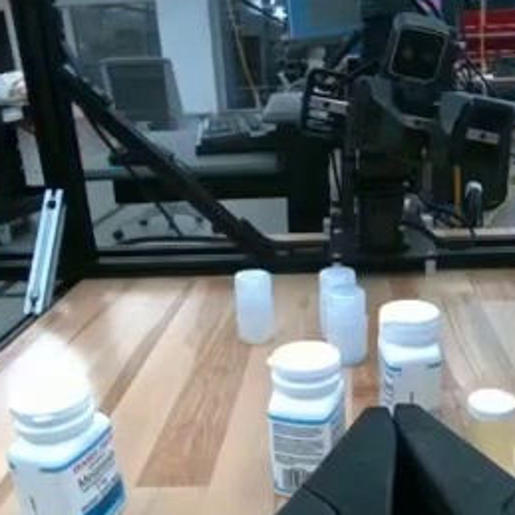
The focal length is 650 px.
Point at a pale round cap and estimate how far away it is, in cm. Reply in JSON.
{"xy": [492, 402], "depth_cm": 35.8}
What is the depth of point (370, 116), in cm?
53.8
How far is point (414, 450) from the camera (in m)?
0.086
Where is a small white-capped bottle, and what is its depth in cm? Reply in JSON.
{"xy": [307, 400], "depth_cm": 36.1}
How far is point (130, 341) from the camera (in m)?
0.611
